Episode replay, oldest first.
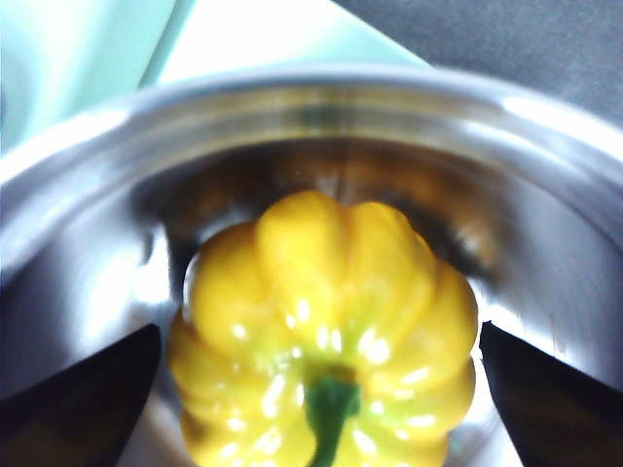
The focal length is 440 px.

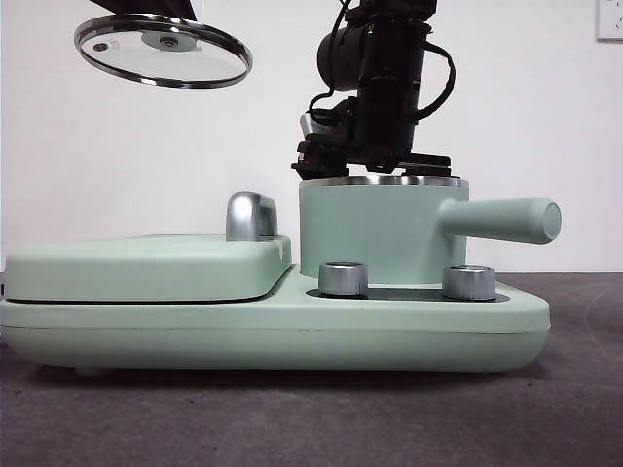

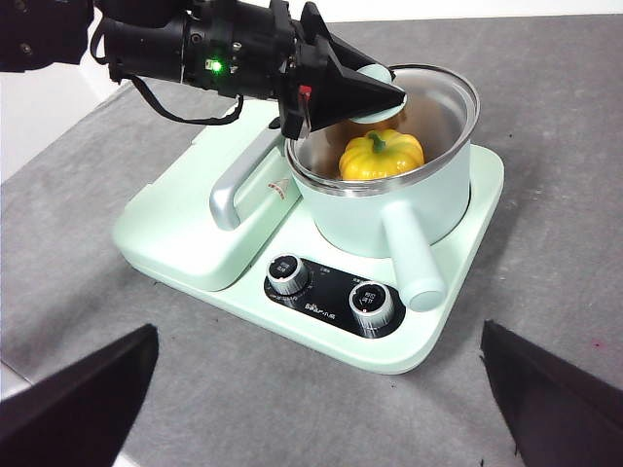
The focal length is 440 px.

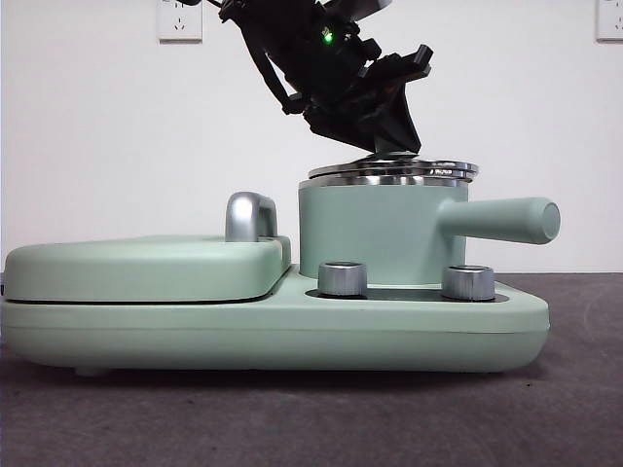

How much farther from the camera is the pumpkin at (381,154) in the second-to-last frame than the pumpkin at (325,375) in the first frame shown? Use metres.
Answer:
0.300 m
